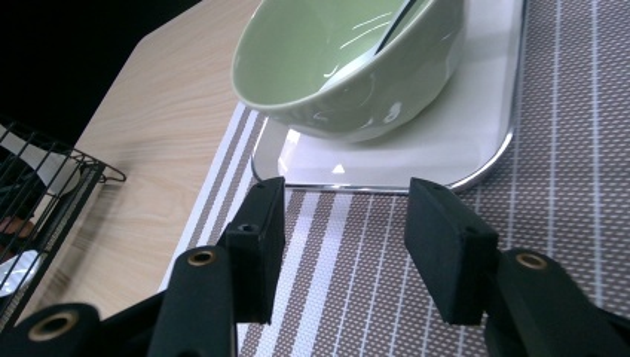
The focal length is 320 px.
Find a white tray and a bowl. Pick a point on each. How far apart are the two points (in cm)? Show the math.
White tray: pixel (447, 146), depth ~ 15.4 cm
Bowl: pixel (305, 37), depth ~ 19.9 cm
Offset in the image plane ~ 10.0 cm
Depth offset = 19.9 - 15.4 = 4.5 cm
Straight-line distance = sqrt(offset in the image plane**2 + depth offset**2) = sqrt(10.0**2 + 4.5**2) = 11.0 cm
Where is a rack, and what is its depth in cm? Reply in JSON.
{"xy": [51, 174], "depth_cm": 35.6}
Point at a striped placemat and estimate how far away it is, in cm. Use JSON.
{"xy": [355, 308], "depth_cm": 14.8}
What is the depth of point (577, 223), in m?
0.114
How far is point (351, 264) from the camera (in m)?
0.160
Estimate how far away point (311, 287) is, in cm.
16.7
